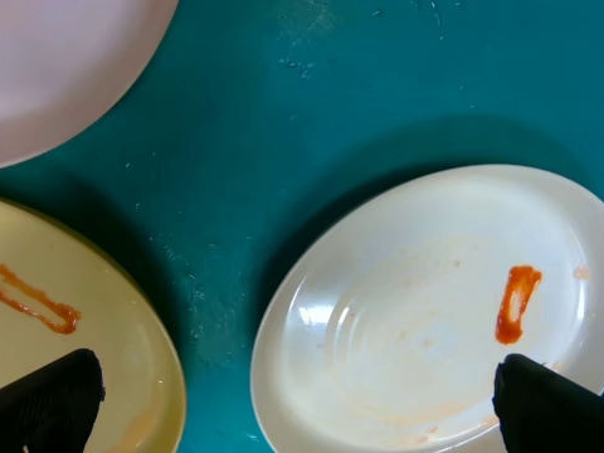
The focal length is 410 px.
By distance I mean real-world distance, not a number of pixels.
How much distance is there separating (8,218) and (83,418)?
0.092 meters

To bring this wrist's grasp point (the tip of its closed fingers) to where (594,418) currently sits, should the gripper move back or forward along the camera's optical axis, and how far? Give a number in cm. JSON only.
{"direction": "back", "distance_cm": 3.0}

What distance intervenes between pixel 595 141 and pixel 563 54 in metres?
0.044

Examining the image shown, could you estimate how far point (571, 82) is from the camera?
6.74 inches

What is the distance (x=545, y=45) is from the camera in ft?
0.539

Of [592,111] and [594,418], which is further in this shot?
[592,111]

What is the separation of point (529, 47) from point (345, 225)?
0.338 feet

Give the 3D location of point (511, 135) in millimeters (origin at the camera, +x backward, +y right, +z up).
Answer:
(-176, 90, 39)

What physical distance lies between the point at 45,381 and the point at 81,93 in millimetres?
99

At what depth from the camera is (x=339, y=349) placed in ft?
0.648

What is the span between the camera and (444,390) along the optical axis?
220 mm

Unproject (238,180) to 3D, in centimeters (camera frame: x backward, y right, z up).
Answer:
(-16.5, -2.6, 1.9)

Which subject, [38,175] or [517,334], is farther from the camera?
[517,334]

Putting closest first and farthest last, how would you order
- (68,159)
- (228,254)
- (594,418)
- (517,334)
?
(594,418) → (68,159) → (228,254) → (517,334)

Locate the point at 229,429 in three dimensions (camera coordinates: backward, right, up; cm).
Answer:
(-21.1, -3.8, -10.6)

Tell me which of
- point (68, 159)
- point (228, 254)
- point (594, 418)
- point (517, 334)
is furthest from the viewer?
point (517, 334)

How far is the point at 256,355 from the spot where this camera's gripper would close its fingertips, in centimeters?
8.2

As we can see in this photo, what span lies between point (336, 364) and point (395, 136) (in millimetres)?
111

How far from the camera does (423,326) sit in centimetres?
20.1

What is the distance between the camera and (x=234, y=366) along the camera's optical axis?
0.645ft

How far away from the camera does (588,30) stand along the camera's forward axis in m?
0.165

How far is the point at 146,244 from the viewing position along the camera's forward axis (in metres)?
0.168

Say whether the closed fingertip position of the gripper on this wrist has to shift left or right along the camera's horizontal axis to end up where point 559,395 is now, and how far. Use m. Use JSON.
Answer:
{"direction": "right", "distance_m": 0.048}

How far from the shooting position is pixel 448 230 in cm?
18.3

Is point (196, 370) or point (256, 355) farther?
point (196, 370)

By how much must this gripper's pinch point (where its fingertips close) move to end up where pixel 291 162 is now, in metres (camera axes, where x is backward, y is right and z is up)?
(-0.071, -0.003, 0.060)

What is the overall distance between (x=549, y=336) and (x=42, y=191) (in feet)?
0.816
